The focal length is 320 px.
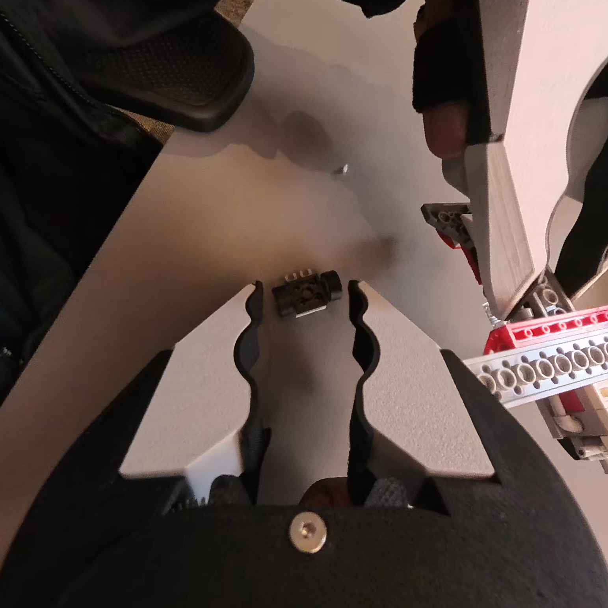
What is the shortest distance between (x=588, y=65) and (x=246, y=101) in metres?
0.169

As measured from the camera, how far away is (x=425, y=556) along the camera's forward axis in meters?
0.047

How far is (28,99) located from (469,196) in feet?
0.715

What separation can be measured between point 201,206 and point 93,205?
0.244 feet

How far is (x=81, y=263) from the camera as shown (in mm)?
185

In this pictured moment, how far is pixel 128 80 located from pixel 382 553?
21.7 centimetres

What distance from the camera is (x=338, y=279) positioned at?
157mm

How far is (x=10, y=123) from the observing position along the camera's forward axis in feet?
0.605

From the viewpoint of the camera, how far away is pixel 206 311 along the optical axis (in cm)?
15.8

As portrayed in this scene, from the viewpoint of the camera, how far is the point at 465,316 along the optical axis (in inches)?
6.55

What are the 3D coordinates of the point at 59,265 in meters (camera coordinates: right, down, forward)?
(-0.137, -0.021, 0.182)

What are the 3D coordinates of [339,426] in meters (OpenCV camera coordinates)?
(0.017, 0.058, 0.146)

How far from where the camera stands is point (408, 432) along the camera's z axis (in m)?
0.070

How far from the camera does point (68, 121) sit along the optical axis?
0.180 m

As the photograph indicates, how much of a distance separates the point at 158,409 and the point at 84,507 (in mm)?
22

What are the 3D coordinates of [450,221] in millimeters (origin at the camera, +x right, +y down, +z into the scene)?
(65, -36, 141)

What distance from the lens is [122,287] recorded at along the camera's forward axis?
0.158 m

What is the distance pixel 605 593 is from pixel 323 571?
43 millimetres
